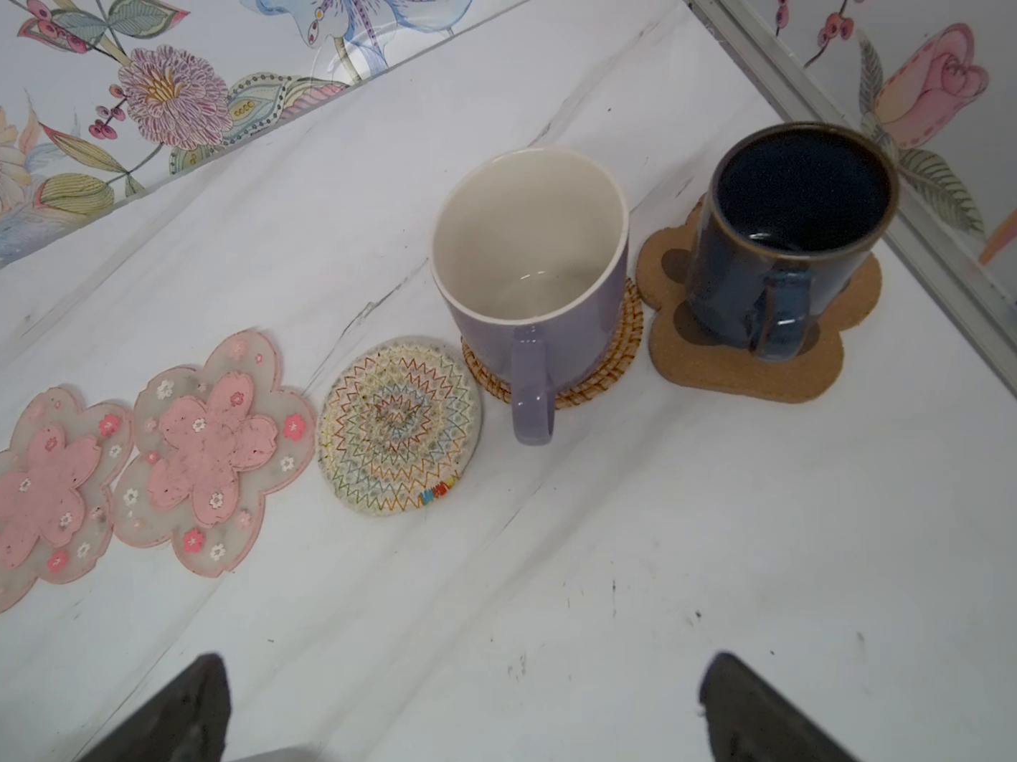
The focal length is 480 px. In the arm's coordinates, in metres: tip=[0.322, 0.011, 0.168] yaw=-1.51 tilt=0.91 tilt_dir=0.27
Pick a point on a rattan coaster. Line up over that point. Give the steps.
Rattan coaster: pixel (586, 392)
Where the gripper would land: (540, 652)
Offset right in the picture: about 0.035 m
Offset up in the picture: about 0.123 m
Picture right, in the arm's axes = (cos(yaw), sin(yaw)) = (cos(-1.51), sin(-1.51)) = (0.061, -0.998)
Picture up, in the arm's axes = (-sin(yaw), cos(yaw)) = (0.998, 0.061)
Move = offset right * picture right + offset up * picture up = 0.035 * (0.061, -0.998) + 0.123 * (0.998, 0.061) = (0.125, -0.027) m
Target = tip + move = (0.322, 0.011) + (0.125, -0.027) = (0.447, -0.016) m
Distance to move = sqrt(0.125^2 + (-0.027)^2) = 0.128 m
Lined up already (within 0.02 m)? 0.128 >= 0.02, so no
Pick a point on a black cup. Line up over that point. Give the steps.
Black cup: pixel (801, 207)
Where the gripper would land: (540, 652)
Offset right in the picture: about 0.137 m
Offset up in the picture: about 0.172 m
Picture right, in the arm's axes = (cos(yaw), sin(yaw)) = (cos(-1.51), sin(-1.51)) = (0.061, -0.998)
Picture up, in the arm's axes = (-sin(yaw), cos(yaw)) = (0.998, 0.061)
Move = offset right * picture right + offset up * picture up = 0.137 * (0.061, -0.998) + 0.172 * (0.998, 0.061) = (0.180, -0.126) m
Target = tip + move = (0.322, 0.011) + (0.180, -0.126) = (0.502, -0.115) m
Distance to move = sqrt(0.180^2 + (-0.126)^2) = 0.220 m
Lined up already (within 0.02 m)? 0.220 >= 0.02, so no
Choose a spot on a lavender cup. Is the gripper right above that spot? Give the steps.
Lavender cup: pixel (552, 201)
Where the gripper would land: (540, 652)
Offset right in the picture: about 0.028 m
Offset up in the picture: about 0.192 m
Picture right, in the arm's axes = (cos(yaw), sin(yaw)) = (cos(-1.51), sin(-1.51)) = (0.061, -0.998)
Picture up, in the arm's axes = (-sin(yaw), cos(yaw)) = (0.998, 0.061)
Move = offset right * picture right + offset up * picture up = 0.028 * (0.061, -0.998) + 0.192 * (0.998, 0.061) = (0.193, -0.016) m
Target = tip + move = (0.322, 0.011) + (0.193, -0.016) = (0.515, -0.005) m
Distance to move = sqrt(0.193^2 + (-0.016)^2) = 0.194 m
Lined up (within 0.02 m)? 0.194 >= 0.02, so no
